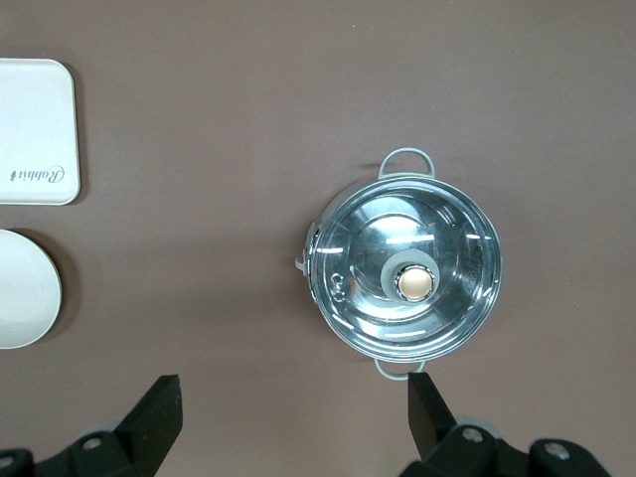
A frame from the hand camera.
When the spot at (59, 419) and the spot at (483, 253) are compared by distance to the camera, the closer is the spot at (483, 253).
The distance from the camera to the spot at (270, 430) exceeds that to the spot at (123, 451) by 56.3cm.
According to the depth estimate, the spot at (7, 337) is 63.9cm from the camera.
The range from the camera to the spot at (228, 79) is 58.3cm.
